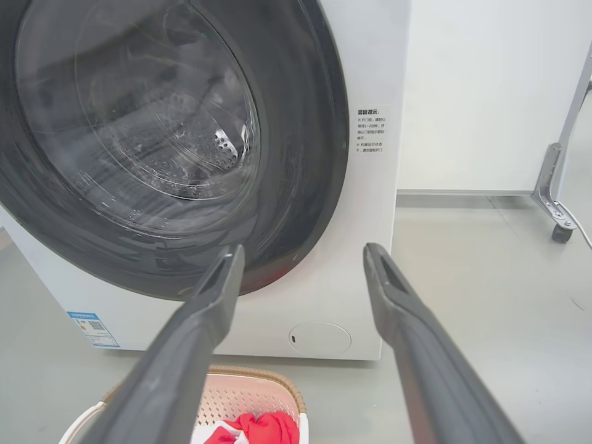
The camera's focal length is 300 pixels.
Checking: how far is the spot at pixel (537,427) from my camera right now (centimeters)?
About 44.2 cm.
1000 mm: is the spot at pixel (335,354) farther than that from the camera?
Nope
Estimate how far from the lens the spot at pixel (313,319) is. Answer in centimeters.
That's 52.9 cm.
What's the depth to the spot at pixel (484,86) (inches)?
Close to 33.0 in.
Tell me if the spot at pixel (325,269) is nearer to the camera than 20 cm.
Nope
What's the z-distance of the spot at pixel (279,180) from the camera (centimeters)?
About 37.5 cm.
